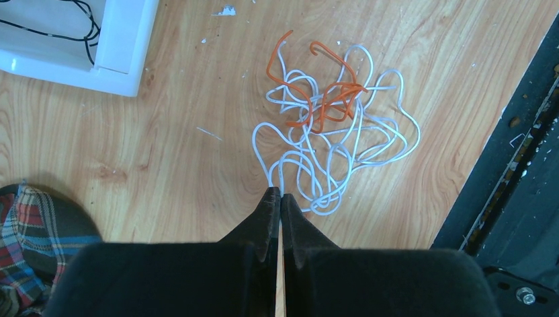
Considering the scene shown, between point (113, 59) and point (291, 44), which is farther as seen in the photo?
point (291, 44)

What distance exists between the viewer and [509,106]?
239mm

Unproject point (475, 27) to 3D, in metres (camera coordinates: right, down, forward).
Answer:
(0.144, -0.096, 0.210)

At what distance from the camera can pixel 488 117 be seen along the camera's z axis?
0.223 m

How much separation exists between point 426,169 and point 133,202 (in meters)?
0.252

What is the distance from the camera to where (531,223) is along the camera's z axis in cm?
23.8

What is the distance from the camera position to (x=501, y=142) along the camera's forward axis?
246 mm

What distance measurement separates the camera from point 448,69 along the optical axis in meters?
0.217

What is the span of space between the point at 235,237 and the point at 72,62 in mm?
172

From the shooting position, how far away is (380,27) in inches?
8.42

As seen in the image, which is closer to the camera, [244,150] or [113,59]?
[113,59]

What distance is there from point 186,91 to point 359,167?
153mm

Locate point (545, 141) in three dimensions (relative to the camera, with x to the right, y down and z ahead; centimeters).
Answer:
(21.1, -1.3, 22.5)

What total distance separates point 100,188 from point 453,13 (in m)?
0.317

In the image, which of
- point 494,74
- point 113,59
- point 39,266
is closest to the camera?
point 113,59

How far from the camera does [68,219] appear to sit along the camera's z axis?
0.243 m

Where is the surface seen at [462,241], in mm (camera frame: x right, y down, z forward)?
(172, 78, 267)

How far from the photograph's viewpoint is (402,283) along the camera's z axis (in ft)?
0.105

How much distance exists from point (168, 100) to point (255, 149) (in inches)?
3.16

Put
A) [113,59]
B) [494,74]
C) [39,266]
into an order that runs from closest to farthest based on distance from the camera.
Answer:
[113,59]
[494,74]
[39,266]

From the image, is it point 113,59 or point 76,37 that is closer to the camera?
point 113,59

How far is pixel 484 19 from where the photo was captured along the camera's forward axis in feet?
0.684

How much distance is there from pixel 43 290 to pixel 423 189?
1.118 ft
